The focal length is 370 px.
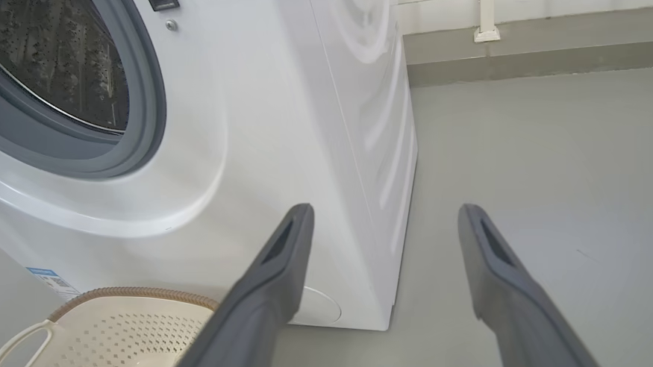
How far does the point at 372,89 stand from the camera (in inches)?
16.58

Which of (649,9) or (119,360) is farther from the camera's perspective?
(649,9)

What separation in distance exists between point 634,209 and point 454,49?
25.36 inches

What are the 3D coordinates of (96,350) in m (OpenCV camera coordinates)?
(-0.319, 0.232, 0.567)

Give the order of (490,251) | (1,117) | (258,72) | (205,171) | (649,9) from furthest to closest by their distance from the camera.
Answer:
1. (649,9)
2. (1,117)
3. (205,171)
4. (258,72)
5. (490,251)

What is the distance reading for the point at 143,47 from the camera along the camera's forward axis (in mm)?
303

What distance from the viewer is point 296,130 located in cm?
29.4

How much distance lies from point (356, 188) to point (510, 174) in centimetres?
44.6

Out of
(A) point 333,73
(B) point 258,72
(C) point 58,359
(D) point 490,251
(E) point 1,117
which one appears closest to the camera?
(D) point 490,251

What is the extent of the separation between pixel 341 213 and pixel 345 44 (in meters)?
0.158

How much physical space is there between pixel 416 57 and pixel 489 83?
0.215 meters

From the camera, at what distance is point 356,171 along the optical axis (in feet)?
1.202

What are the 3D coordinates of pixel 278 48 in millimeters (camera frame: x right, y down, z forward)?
(-32, -91, 249)

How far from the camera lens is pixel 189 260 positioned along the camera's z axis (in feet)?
1.587

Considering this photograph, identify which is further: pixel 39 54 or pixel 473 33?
pixel 473 33

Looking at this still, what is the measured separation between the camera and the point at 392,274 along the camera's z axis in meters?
0.500

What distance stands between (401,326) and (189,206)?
316 millimetres

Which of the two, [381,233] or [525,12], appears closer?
[381,233]

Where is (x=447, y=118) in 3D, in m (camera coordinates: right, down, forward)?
(0.295, -0.157, 0.871)

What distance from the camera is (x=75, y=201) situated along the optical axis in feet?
1.616

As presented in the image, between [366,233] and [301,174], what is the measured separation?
11.2 cm

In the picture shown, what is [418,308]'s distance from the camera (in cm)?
52.6

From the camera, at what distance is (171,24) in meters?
0.279
